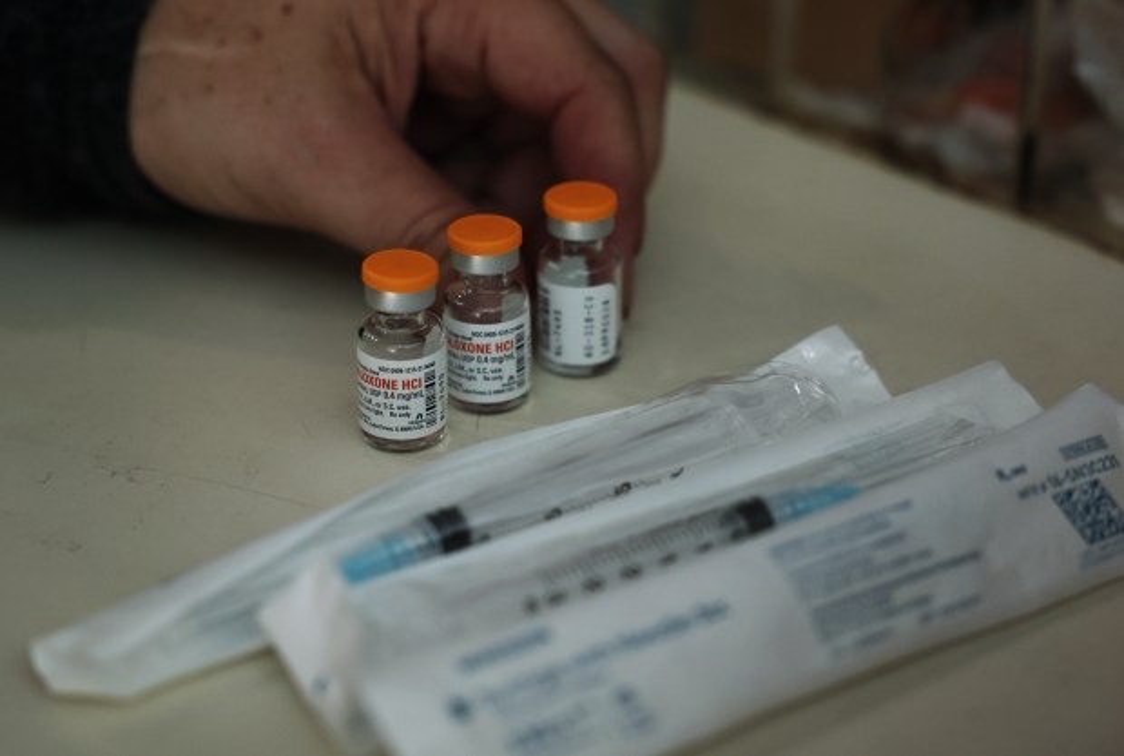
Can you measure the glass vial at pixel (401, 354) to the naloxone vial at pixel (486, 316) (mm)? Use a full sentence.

The straight-line distance between the glass vial at pixel (401, 354) and the naloxone vial at pixel (486, 316) is 25 mm.

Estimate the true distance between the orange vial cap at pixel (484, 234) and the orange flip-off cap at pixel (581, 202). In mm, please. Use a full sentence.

The orange vial cap at pixel (484, 234) and the orange flip-off cap at pixel (581, 202) sit about 24 mm from each other.

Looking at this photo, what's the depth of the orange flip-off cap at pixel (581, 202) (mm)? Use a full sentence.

The orange flip-off cap at pixel (581, 202) lies at roughly 439 mm from the camera.

